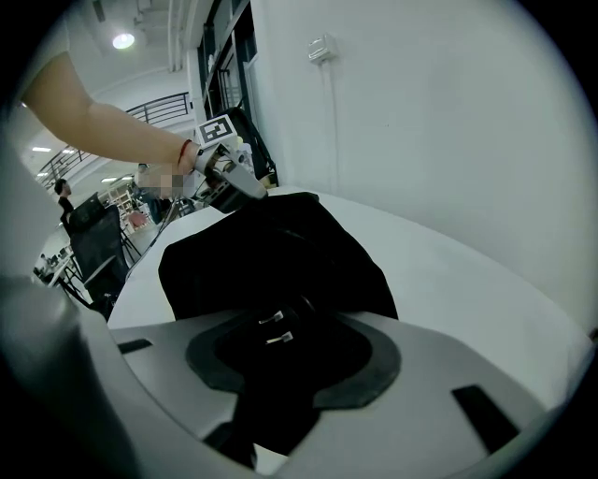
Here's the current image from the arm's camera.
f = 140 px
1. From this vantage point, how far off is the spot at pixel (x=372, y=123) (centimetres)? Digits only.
29.5
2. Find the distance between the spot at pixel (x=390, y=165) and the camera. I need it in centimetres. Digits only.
31.6
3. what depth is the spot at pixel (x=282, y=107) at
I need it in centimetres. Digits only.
50.3
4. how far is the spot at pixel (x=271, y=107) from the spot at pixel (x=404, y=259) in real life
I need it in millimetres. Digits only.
807
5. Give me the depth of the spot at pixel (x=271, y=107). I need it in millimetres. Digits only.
541
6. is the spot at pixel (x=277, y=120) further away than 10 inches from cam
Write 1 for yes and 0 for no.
1
